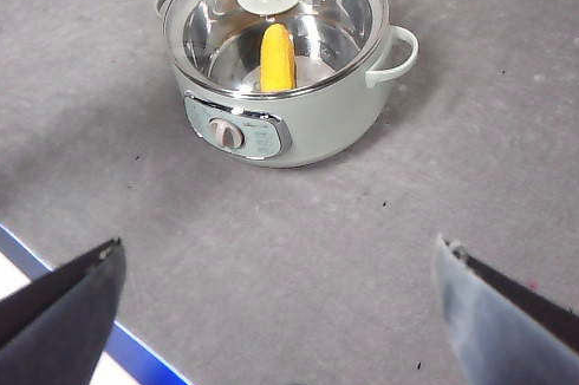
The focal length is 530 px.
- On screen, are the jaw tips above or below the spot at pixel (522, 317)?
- In the picture, the jaw tips are above the spot at pixel (522, 317).
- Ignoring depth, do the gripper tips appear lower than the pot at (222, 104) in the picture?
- Yes.
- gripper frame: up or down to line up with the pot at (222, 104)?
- Move down.
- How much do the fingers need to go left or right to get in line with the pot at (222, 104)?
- Maybe 0.062m left.
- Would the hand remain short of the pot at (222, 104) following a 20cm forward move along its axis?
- yes
